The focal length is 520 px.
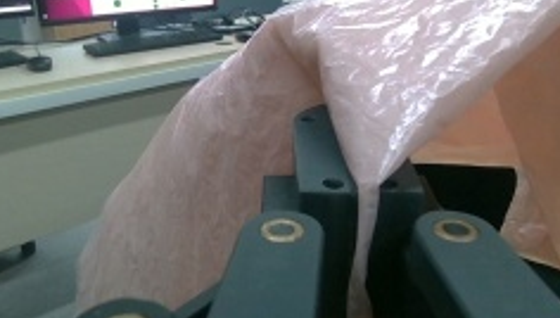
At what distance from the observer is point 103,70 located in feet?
4.461

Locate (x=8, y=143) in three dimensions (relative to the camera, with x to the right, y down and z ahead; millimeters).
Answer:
(-653, -38, 1239)

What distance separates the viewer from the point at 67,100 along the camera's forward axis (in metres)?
1.266

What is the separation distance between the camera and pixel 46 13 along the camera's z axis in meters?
1.522

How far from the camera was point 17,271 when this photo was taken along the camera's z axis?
5.796ft

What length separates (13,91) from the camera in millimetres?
1208

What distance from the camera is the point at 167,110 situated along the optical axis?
4.847 feet

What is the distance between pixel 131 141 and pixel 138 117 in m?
0.070

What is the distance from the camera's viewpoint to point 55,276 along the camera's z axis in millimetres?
1745

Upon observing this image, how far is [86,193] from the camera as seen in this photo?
4.653 ft

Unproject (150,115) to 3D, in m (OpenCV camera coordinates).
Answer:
(-0.363, -0.125, 1.447)

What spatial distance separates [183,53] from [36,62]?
1.337 feet

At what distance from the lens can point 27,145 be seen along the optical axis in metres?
1.270

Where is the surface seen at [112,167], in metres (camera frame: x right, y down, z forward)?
(-0.463, 0.021, 1.436)
